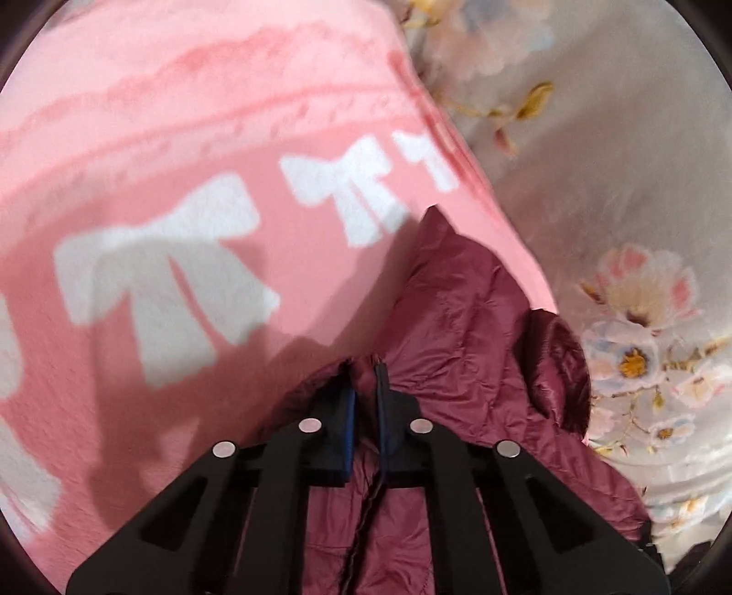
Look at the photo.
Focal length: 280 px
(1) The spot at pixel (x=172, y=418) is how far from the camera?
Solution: I'd estimate 3.5 in.
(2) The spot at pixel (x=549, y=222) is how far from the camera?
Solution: I'd estimate 12.8 in.
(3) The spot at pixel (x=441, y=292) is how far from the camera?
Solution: I'd estimate 7.1 in.
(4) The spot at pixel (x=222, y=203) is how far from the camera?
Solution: I'd estimate 5.3 in.
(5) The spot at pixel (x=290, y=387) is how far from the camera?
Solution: I'd estimate 5.2 in.
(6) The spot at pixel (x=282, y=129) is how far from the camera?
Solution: I'd estimate 7.1 in.
